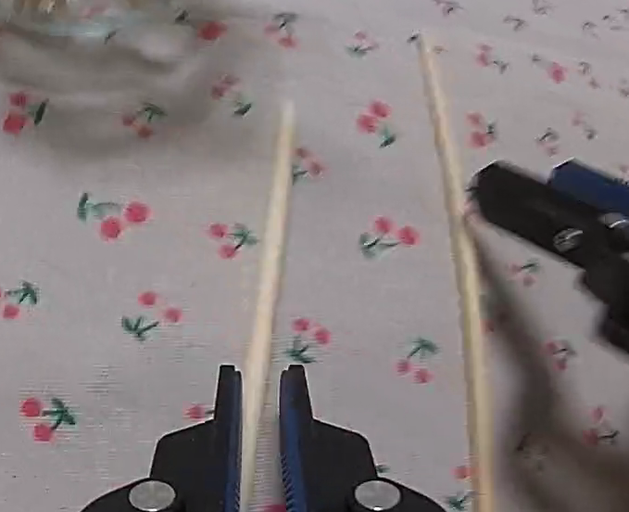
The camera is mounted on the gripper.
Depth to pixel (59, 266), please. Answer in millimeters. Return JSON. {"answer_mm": 133}
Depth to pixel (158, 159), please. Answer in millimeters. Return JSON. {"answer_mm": 155}
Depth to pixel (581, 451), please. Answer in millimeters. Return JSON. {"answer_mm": 167}
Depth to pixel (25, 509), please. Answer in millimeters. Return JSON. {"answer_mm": 108}
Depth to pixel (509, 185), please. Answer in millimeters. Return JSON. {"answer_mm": 156}
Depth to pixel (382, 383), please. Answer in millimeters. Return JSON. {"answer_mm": 152}
